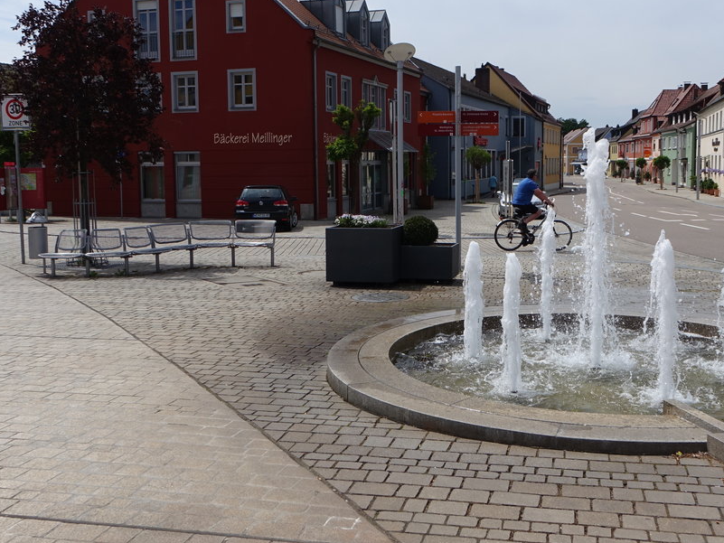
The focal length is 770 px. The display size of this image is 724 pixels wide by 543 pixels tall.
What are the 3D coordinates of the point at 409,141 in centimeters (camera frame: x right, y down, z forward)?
(241, -668, 3908)

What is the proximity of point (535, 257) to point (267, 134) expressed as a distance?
16.8 m

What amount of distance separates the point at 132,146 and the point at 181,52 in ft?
13.8

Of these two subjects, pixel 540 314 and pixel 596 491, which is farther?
pixel 540 314

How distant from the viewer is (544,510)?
4.02 m

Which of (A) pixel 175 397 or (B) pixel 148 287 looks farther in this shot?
(B) pixel 148 287

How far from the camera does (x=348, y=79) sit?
32.0 m

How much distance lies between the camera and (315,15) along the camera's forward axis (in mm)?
31919

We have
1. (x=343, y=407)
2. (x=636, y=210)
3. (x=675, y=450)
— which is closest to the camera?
(x=675, y=450)

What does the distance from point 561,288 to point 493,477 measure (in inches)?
301

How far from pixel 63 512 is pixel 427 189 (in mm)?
39869

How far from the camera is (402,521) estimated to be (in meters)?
3.96

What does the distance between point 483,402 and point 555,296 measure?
573cm

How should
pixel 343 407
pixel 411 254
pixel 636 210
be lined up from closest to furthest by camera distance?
pixel 343 407, pixel 411 254, pixel 636 210

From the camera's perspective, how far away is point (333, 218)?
29.9 meters

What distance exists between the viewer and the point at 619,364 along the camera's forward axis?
6.99 m

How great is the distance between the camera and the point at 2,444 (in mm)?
5303

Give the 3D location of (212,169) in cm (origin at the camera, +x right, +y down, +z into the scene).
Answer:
(-588, -406, 3067)

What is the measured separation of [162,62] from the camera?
3071cm

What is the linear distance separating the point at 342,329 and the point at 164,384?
2639mm

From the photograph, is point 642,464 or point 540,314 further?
point 540,314

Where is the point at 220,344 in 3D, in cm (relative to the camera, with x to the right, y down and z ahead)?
(-147, 75, 817)

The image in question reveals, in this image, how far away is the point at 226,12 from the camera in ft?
96.7
